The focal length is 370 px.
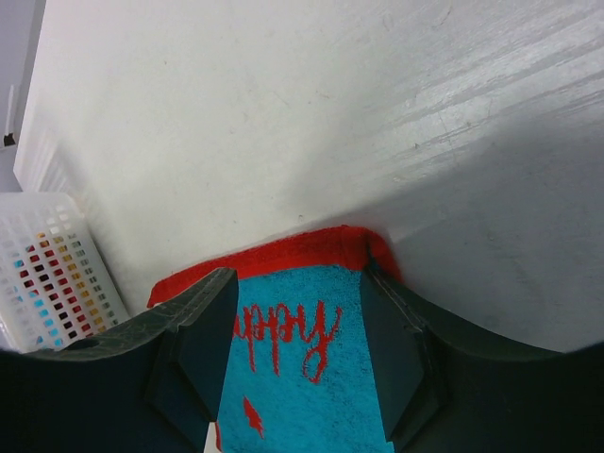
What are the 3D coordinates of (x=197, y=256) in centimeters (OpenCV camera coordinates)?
(-6.8, 2.1, 24.7)

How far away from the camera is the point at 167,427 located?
7.4 cm

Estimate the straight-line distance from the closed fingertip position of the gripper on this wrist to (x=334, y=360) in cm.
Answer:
6.2

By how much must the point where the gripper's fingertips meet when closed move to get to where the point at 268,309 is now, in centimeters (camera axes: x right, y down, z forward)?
(-1.5, 2.8, 5.8)

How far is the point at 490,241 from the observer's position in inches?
4.38

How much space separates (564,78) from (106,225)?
37.0 cm

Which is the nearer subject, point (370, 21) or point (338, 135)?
point (370, 21)

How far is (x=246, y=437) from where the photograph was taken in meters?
0.293

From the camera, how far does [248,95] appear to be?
0.162 m

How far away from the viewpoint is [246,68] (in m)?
0.157

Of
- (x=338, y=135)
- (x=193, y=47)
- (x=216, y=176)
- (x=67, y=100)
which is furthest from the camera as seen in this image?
(x=67, y=100)

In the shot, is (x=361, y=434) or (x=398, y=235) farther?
(x=361, y=434)

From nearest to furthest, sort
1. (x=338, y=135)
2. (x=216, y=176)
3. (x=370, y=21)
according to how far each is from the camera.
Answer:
(x=370, y=21), (x=338, y=135), (x=216, y=176)

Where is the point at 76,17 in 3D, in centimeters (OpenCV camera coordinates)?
(-15.4, -14.3, 25.3)

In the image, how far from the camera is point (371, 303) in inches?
5.18

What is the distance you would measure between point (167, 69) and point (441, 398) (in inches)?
7.85

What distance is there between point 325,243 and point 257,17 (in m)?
0.094

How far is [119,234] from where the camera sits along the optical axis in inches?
13.41

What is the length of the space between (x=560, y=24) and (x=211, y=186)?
0.166 m

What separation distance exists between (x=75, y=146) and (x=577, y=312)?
388 mm

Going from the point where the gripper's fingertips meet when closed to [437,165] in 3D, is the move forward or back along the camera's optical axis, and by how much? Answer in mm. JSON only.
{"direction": "back", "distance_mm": 35}

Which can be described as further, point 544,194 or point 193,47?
point 193,47

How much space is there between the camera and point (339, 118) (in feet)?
0.439

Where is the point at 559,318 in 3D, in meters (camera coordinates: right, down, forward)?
(0.074, 0.027, 0.105)

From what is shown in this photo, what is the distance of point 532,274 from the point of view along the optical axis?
0.348 ft

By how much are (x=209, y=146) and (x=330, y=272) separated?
0.093 metres

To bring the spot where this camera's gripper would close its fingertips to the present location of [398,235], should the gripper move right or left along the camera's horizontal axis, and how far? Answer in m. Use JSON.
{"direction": "right", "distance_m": 0.038}
